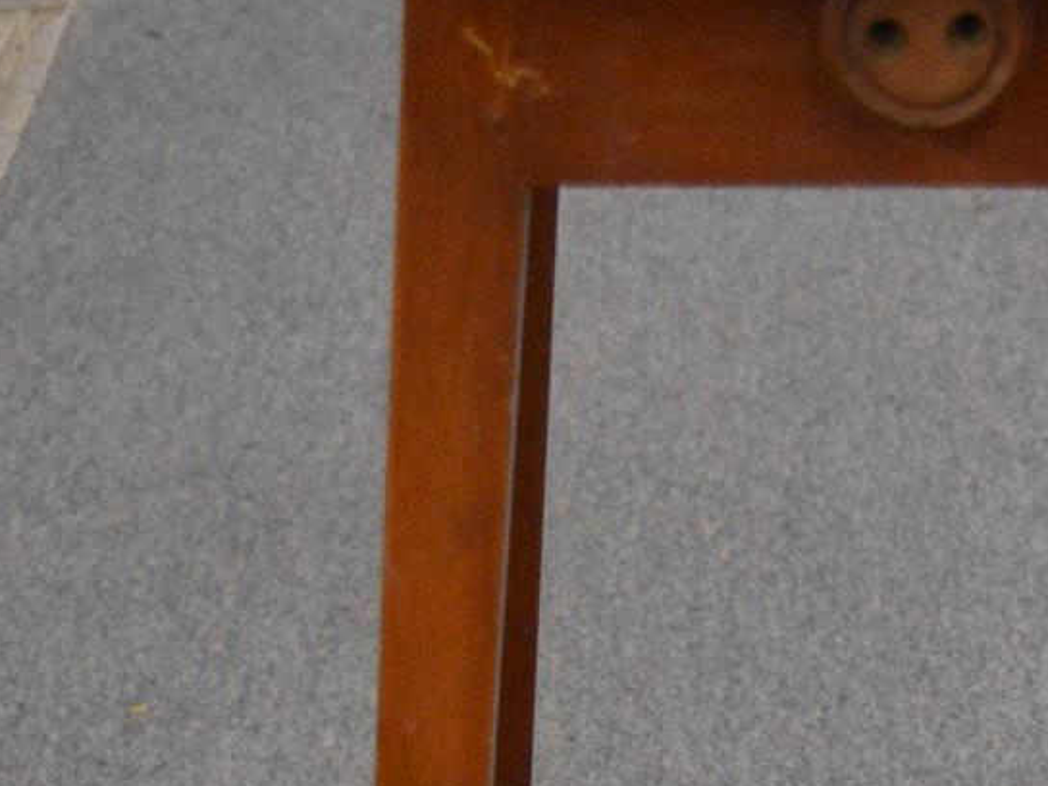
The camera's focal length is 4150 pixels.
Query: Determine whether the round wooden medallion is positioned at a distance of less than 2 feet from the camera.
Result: nope
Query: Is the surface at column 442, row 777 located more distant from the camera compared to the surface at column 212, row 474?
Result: nope
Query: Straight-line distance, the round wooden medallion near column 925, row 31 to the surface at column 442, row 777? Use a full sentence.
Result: The surface at column 442, row 777 lies at a distance from the round wooden medallion near column 925, row 31 of about 0.8 feet.
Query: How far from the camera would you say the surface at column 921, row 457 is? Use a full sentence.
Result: The depth at the surface at column 921, row 457 is 7.5 feet.
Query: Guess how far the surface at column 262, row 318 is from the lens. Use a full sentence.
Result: From the look of it, the surface at column 262, row 318 is 8.1 feet from the camera.
